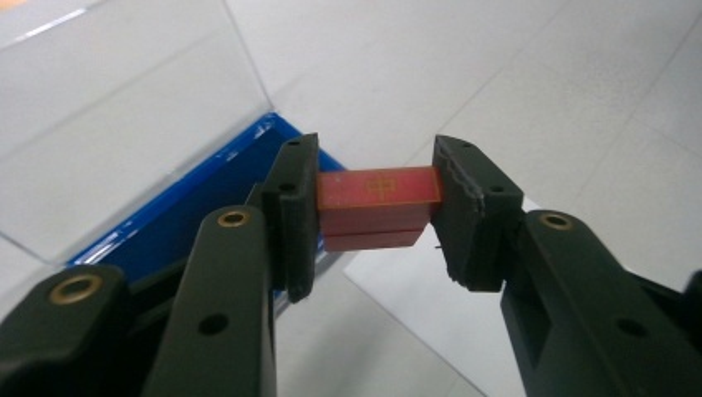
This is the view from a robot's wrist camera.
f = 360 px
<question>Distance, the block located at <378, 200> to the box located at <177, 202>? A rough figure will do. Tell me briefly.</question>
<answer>~136 millimetres</answer>
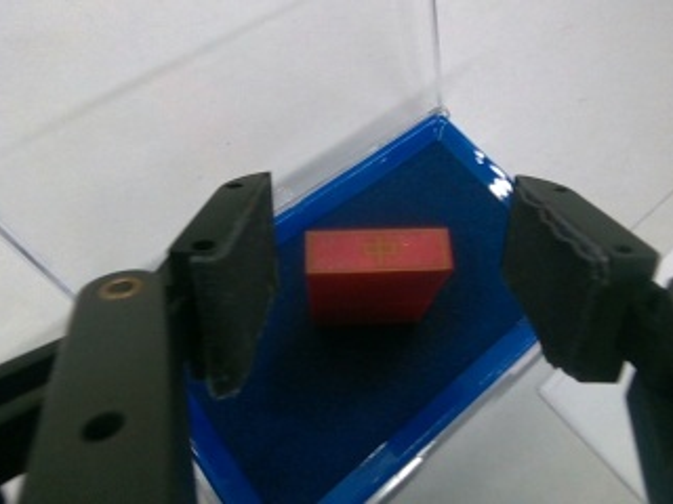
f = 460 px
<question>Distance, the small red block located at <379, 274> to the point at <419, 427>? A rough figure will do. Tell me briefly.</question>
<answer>~52 millimetres</answer>
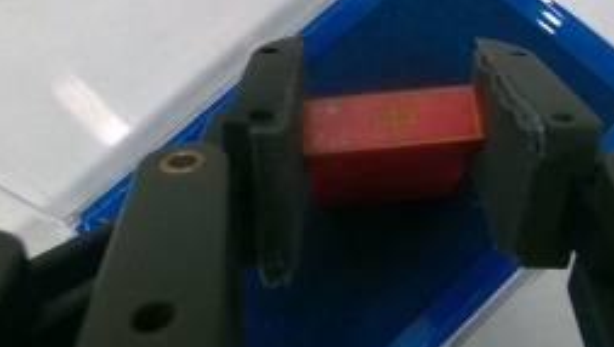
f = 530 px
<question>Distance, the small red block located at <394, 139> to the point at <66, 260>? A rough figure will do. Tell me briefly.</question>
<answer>~51 millimetres</answer>
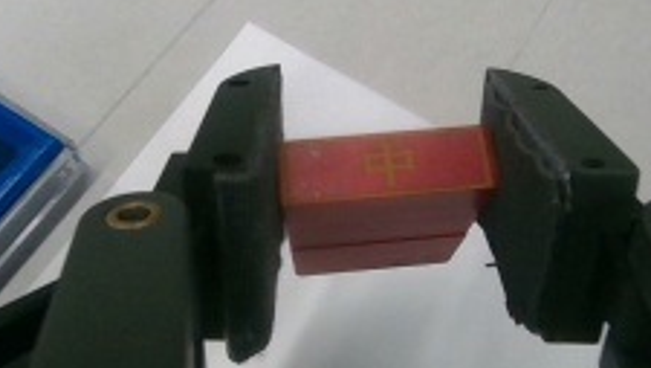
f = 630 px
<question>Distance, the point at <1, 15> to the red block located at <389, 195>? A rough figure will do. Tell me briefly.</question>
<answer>~157 millimetres</answer>
